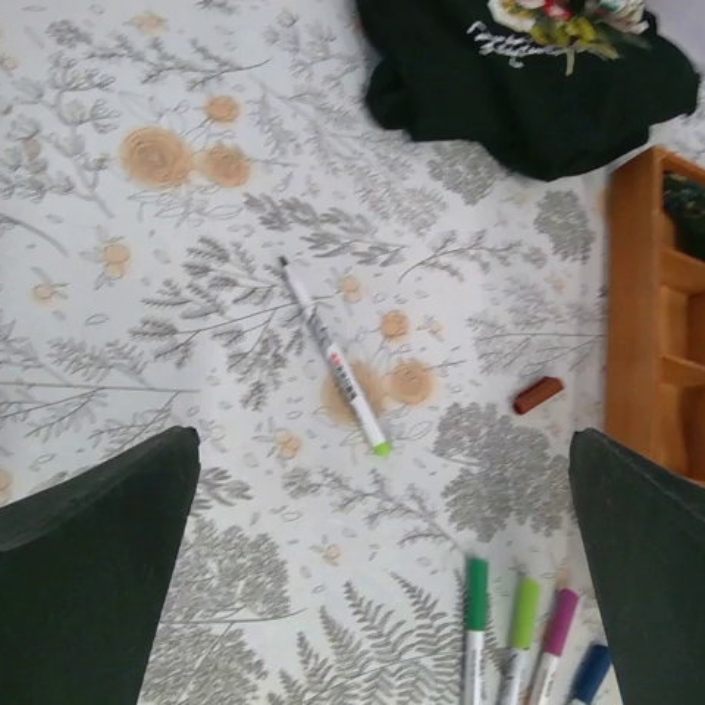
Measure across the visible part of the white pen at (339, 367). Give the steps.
Actual size ≈ 13.6 cm
Endpoints: (282, 258), (386, 455)
Apparent size = √((386 - 282)² + (455 - 258)²) = 223 px
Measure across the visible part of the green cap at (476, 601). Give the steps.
Actual size ≈ 4.2 cm
Endpoints: (475, 631), (479, 559)
Apparent size = √((479 - 475)² + (631 - 559)²) = 72 px
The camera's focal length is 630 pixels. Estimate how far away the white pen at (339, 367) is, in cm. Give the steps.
Distance from the camera = focal length × actual size / apparent size = 630 × 13.6 / 223 = 38.4 cm
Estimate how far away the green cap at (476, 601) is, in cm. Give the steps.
Distance from the camera = focal length × actual size / apparent size = 630 × 4.2 / 72 = 36.8 cm
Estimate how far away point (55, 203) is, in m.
0.341
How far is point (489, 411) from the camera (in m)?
0.428
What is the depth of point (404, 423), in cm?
40.0
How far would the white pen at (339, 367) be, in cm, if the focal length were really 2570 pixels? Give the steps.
Distance from the camera = focal length × actual size / apparent size = 2570 × 13.6 / 223 = 156.7 cm
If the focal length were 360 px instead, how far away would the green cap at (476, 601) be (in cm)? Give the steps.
Distance from the camera = focal length × actual size / apparent size = 360 × 4.2 / 72 = 21.0 cm
